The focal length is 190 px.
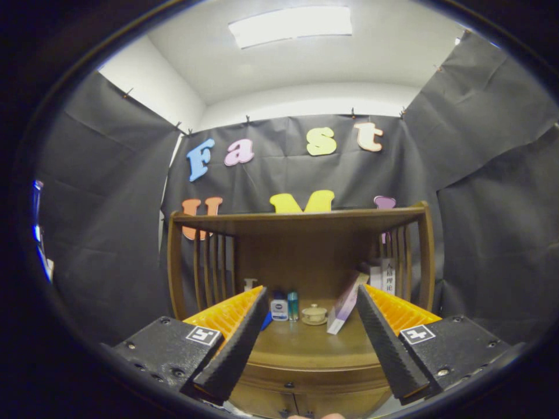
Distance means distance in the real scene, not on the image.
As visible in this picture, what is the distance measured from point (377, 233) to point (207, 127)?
1666mm

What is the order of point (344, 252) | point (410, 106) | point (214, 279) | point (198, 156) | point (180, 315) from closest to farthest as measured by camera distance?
1. point (180, 315)
2. point (214, 279)
3. point (344, 252)
4. point (410, 106)
5. point (198, 156)

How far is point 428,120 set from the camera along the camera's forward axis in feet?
2.324

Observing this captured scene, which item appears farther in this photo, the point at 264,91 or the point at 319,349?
the point at 264,91

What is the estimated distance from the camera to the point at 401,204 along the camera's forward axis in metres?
0.859

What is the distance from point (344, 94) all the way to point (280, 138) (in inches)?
51.87

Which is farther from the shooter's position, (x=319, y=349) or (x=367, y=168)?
(x=367, y=168)

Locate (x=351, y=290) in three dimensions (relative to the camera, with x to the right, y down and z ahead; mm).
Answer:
(182, 250, 427)

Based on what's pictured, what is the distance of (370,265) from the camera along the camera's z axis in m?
0.456

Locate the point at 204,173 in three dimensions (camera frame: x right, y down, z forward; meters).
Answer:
(-0.540, -0.284, 1.226)

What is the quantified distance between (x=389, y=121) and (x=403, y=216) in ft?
3.809

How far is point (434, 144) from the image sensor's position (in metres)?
0.699

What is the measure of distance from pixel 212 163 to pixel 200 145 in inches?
11.17

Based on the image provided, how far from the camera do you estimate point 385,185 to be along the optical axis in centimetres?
90.4

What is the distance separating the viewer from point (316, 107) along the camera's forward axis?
1702 millimetres

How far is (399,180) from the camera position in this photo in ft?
2.943

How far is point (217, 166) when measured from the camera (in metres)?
1.221

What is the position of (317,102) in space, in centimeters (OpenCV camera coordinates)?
(35.7, -137.9, 173.0)

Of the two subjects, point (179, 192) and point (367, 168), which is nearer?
point (367, 168)

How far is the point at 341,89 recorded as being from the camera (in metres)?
1.721

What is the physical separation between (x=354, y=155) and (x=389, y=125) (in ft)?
1.410

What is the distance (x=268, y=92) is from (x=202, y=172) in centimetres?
170.4

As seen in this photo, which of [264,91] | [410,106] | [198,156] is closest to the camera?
[410,106]
